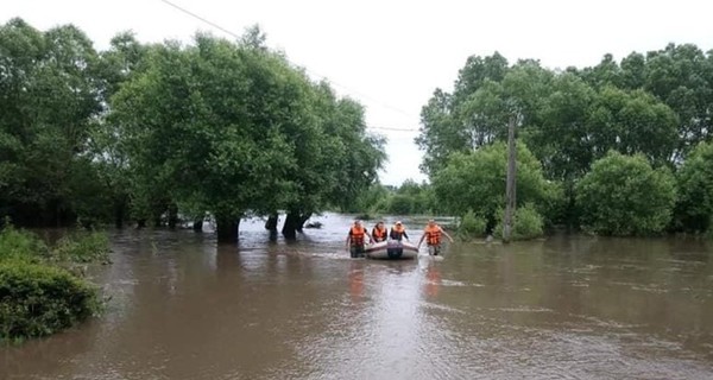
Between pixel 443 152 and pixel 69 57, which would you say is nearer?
pixel 69 57

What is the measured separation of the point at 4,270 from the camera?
9.39 metres

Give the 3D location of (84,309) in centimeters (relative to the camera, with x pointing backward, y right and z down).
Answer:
(-1055, -446, 196)

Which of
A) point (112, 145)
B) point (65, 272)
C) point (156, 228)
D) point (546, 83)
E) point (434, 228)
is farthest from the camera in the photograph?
point (546, 83)

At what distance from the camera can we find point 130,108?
28484 mm

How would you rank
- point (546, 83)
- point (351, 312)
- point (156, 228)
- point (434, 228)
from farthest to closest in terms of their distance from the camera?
point (546, 83) > point (156, 228) > point (434, 228) > point (351, 312)

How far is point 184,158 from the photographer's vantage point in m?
26.0

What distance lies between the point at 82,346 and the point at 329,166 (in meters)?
22.1

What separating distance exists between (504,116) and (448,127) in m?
5.67

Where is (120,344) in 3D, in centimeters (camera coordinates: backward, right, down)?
(-941, -345, 227)

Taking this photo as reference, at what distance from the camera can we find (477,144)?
54.9 m

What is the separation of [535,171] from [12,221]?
31.3 meters

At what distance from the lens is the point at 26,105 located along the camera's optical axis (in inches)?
1446

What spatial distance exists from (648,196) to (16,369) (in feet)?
123

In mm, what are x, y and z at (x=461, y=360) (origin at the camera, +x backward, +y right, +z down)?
(-8828, 1444, 2341)

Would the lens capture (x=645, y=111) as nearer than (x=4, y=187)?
No

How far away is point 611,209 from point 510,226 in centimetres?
1145

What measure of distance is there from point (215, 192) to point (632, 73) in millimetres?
36857

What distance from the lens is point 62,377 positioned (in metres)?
7.90

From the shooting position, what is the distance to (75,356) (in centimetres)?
877

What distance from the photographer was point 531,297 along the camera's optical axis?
46.9ft

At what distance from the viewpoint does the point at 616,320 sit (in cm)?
1174
